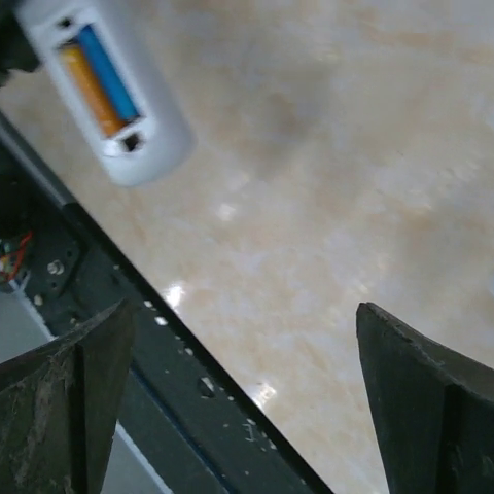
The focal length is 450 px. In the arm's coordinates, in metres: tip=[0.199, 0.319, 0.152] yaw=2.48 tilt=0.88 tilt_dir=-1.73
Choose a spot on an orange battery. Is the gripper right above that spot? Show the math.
Orange battery: pixel (109, 120)
Spot straight below the gripper: (366, 259)
Gap right in the image ≈ -0.080 m
Gap up in the image ≈ 0.071 m
Image right, in the arm's axes = (cos(yaw), sin(yaw)) = (cos(2.48), sin(2.48)) = (-0.789, 0.614)
Image up, in the arm's axes = (-sin(yaw), cos(yaw)) = (-0.614, -0.789)
Move = gap right × image right + gap up × image up = -0.080 × (-0.789, 0.614) + 0.071 × (-0.614, -0.789) = (0.020, -0.105) m
Goal = tip + move = (0.199, 0.319) + (0.020, -0.105) = (0.219, 0.214) m
Distance to move = √(0.020² + (-0.105)²) = 0.107 m
Lined up (within 0.02 m)? 0.107 ≥ 0.02, so no
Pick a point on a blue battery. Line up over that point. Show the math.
Blue battery: pixel (87, 40)
Spot straight below the gripper: (366, 259)
Gap right in the image ≈ -0.086 m
Gap up in the image ≈ 0.104 m
Image right, in the arm's axes = (cos(yaw), sin(yaw)) = (cos(2.48), sin(2.48)) = (-0.789, 0.614)
Image up, in the arm's axes = (-sin(yaw), cos(yaw)) = (-0.614, -0.789)
Move = gap right × image right + gap up × image up = -0.086 × (-0.789, 0.614) + 0.104 × (-0.614, -0.789) = (0.004, -0.135) m
Goal = tip + move = (0.199, 0.319) + (0.004, -0.135) = (0.203, 0.184) m
Distance to move = √(0.004² + (-0.135)²) = 0.135 m
Already lined up (within 0.02 m)? 0.135 ≥ 0.02, so no
